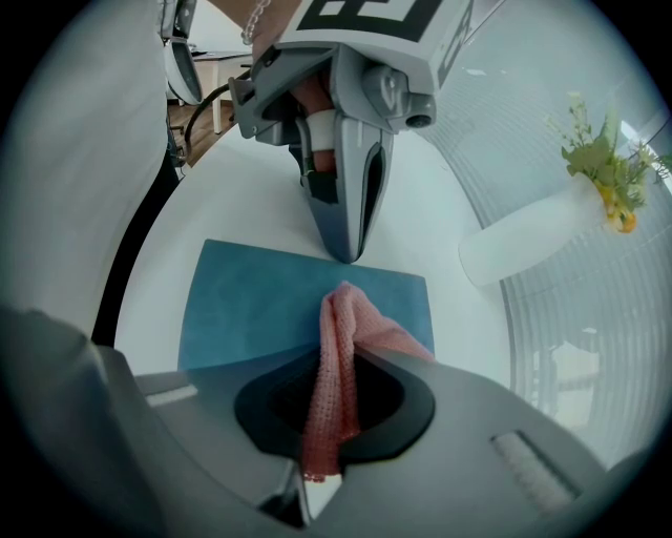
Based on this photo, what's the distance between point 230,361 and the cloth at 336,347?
~7.1 cm.
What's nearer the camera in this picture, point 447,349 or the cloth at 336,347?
The cloth at 336,347.
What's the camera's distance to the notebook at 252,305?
~10.0 cm.
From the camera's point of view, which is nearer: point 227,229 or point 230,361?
Point 230,361.
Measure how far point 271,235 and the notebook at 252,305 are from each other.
~6.3 cm.
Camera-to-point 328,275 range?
~12.9 cm.
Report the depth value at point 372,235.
~17.8 cm.
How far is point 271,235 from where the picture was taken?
~13.3 cm.
